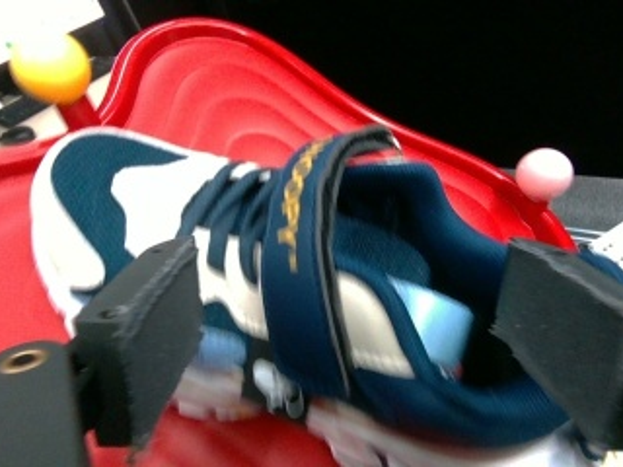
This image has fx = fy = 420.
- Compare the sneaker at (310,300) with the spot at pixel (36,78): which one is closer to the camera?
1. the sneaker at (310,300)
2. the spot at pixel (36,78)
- 1
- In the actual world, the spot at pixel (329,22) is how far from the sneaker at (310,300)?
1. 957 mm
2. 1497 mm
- 2
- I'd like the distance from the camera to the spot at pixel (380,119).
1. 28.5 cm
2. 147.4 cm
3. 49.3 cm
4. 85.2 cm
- 1
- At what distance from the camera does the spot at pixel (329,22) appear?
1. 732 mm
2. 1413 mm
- 2
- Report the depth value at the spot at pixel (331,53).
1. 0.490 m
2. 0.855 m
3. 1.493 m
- 3
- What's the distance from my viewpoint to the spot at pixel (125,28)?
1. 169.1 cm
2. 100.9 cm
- 1
